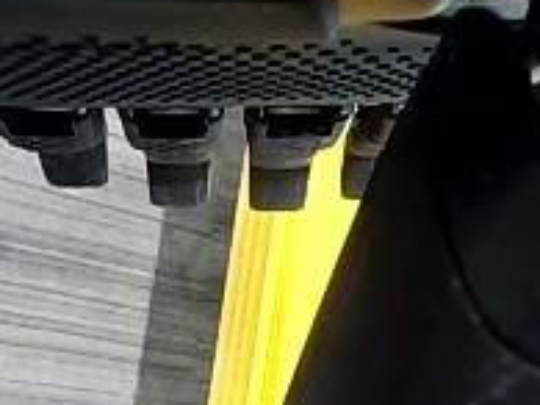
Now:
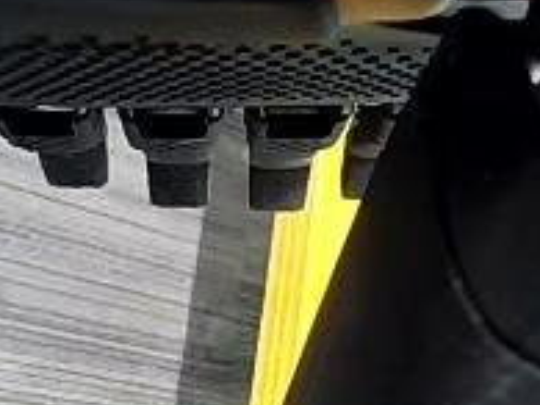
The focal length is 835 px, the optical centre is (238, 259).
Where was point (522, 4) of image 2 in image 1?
on the gripper
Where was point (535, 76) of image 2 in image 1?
on the gripper
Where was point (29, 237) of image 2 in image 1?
out of view
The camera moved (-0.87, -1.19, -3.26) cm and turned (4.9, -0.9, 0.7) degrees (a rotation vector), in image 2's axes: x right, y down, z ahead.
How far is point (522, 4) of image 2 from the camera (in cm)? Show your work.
Match in image 1: it moves with the camera, so can't triangulate
Depth by eye ≈ 6.5 cm
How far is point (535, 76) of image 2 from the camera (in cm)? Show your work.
Match in image 1: it moves with the camera, so can't triangulate
Depth by eye ≈ 6.3 cm
